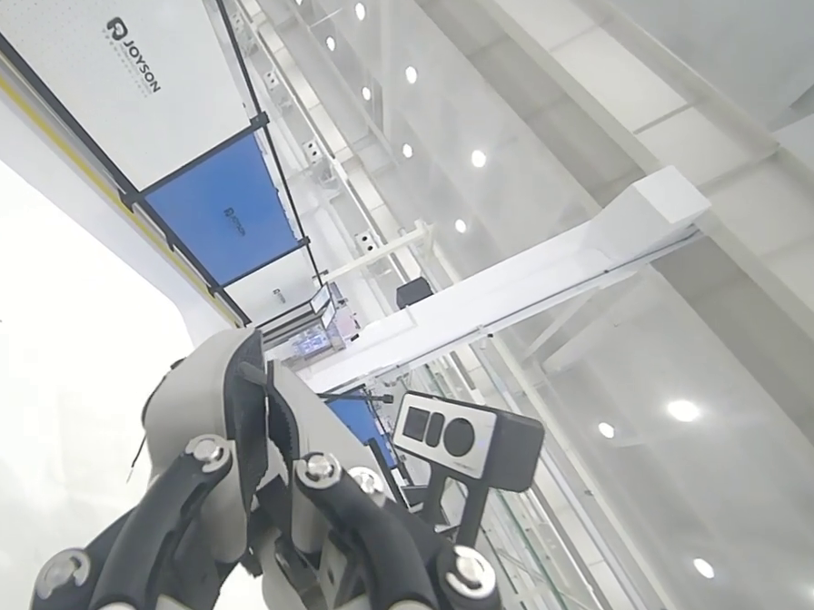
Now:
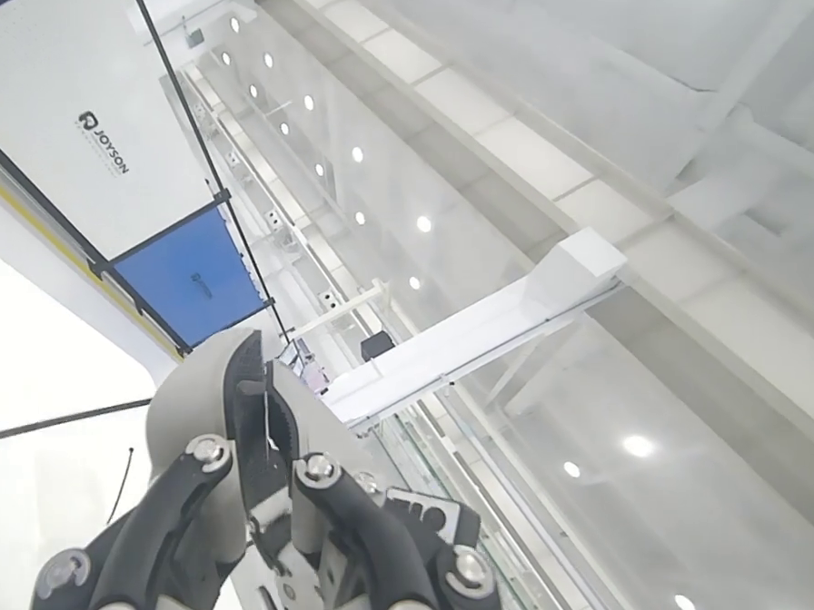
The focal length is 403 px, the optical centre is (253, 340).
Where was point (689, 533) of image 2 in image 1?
[723, 499]
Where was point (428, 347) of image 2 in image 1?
[468, 296]
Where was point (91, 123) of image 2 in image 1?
[120, 32]
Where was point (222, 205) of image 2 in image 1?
[259, 132]
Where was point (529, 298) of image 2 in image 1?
[588, 246]
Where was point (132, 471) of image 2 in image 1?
hidden
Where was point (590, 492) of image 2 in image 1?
[623, 453]
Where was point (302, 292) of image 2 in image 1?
[339, 233]
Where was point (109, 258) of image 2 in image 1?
[140, 188]
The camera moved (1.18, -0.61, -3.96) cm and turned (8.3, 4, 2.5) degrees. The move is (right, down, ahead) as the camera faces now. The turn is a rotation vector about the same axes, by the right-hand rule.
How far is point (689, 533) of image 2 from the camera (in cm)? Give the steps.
In image 1: (723, 499)
Lens distortion: small
Corrected for the turn = (723, 499) rotated by (-8.3, -4, -2.5) degrees = (696, 535)
Parallax in x = 696 - 689 = 7 px, too small to triangulate
Depth by eye ≈ 313.7 cm
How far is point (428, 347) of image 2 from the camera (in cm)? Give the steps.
In image 1: (468, 296)
Lens distortion: small
Corrected for the turn = (468, 296) rotated by (-8.3, -4, -2.5) degrees = (431, 347)
Parallax in x = 431 - 428 = 3 px, too small to triangulate
Depth by eye ≈ 339.8 cm
